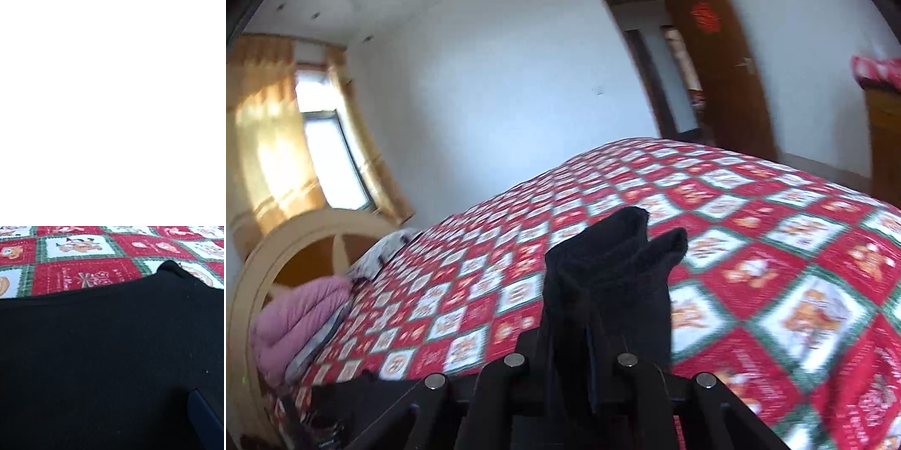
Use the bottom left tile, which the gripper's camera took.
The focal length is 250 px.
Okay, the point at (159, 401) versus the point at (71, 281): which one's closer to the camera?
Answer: the point at (159, 401)
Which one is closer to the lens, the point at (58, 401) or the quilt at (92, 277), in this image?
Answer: the point at (58, 401)
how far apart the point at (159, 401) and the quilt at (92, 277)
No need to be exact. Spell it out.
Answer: thirteen centimetres
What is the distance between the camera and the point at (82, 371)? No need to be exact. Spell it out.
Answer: twelve centimetres
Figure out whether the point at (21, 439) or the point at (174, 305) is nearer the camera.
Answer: the point at (21, 439)
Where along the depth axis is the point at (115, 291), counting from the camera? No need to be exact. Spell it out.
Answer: fifteen centimetres
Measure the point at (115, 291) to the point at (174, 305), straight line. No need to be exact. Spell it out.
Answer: four centimetres
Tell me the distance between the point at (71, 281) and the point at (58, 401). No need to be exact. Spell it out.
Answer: twelve centimetres
